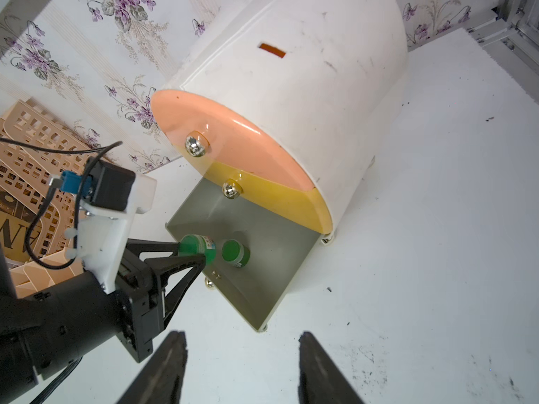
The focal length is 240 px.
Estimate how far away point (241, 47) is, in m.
0.183
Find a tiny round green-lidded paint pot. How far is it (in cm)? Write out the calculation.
Pixel: (236, 253)
Opposite edges: (222, 246), (248, 260)
Apparent span = √((248 − 222)² + (260 − 246)²) = 30 px
Actual span ≈ 4.6 cm
Depth = focal length × actual span ÷ apparent span = 240 × 4.6 ÷ 30 = 36.8 cm
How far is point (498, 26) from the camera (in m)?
0.371
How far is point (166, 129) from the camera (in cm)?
26.4
